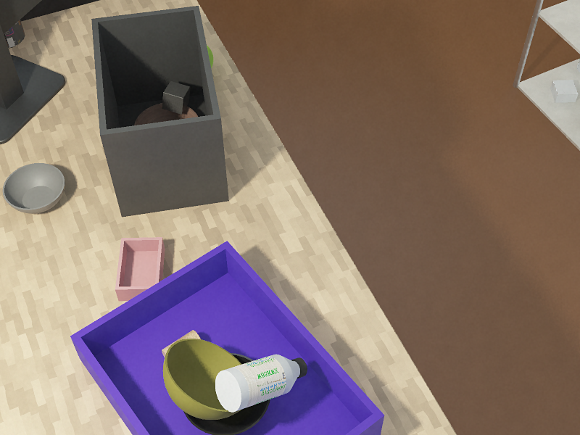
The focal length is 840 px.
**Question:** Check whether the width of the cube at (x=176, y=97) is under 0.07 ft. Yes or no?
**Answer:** No.

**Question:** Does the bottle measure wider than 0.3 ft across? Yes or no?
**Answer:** No.

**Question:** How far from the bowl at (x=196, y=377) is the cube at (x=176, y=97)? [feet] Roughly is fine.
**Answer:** 2 ft.

